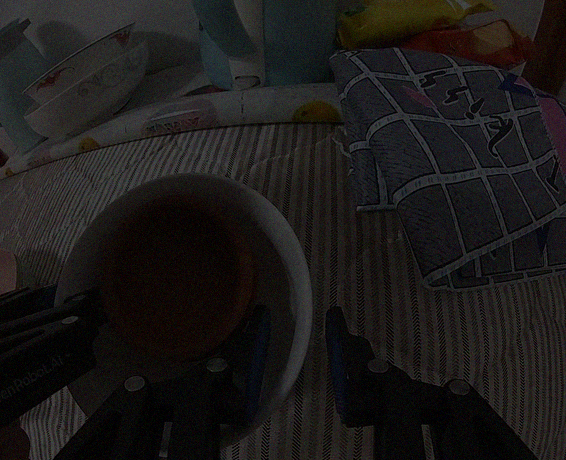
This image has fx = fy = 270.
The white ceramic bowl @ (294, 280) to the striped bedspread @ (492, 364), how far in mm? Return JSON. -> {"answer_mm": 138}
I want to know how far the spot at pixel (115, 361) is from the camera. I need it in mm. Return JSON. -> {"answer_mm": 106}
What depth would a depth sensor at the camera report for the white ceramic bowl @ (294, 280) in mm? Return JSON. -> {"answer_mm": 100}
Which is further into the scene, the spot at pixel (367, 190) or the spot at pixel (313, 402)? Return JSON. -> {"answer": "spot at pixel (367, 190)"}
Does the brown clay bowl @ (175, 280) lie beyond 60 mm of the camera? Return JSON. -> {"answer": true}
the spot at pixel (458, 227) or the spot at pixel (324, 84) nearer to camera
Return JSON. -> {"answer": "spot at pixel (458, 227)"}
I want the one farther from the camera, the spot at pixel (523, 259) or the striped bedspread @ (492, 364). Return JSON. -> {"answer": "spot at pixel (523, 259)"}
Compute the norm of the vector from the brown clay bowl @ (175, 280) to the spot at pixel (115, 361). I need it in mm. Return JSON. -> {"answer_mm": 56}
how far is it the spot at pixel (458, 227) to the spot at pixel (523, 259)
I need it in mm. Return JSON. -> {"answer_mm": 90}
